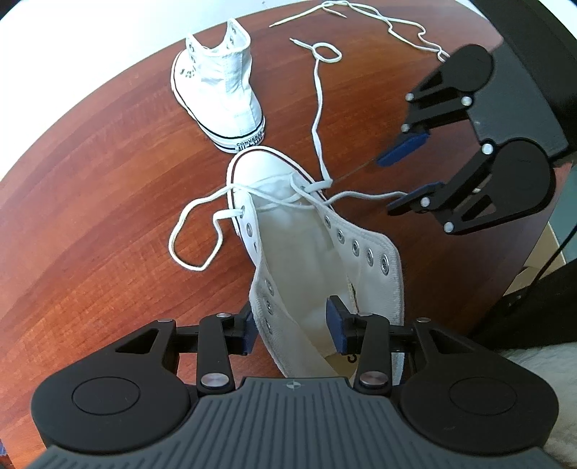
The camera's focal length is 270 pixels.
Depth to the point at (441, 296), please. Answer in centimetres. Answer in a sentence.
Its depth is about 23.6 centimetres.
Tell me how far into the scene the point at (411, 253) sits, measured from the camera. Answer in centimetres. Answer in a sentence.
The point at (411, 253) sits about 25.1 centimetres away.
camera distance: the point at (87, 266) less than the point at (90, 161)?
yes
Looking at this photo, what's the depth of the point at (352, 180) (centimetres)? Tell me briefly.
About 27.9 centimetres.
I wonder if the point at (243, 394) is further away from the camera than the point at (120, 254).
no
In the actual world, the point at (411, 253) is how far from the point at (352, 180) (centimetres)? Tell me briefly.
Straight line: 9.8 centimetres.
